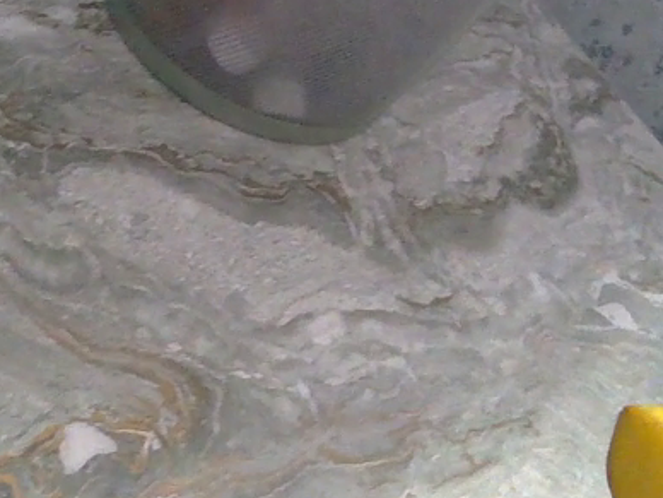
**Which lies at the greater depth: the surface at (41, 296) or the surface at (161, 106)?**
The surface at (161, 106)

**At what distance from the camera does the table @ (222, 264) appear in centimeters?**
33.2 cm

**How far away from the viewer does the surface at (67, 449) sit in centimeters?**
25.5 cm

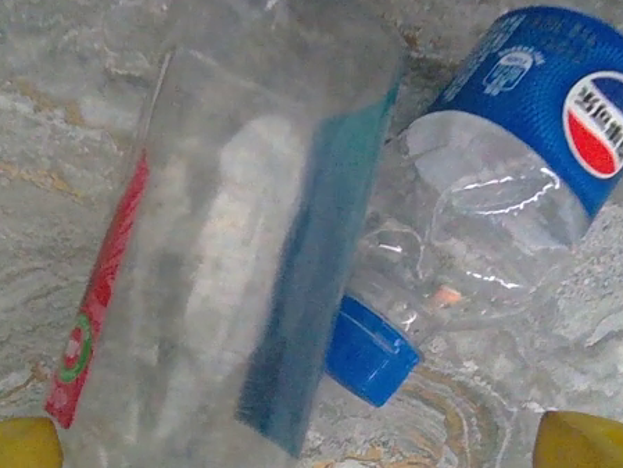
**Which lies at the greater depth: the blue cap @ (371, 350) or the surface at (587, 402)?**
The surface at (587, 402)

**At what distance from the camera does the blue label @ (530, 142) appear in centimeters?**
13.5 cm

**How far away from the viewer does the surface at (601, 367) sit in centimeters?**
21.4 cm

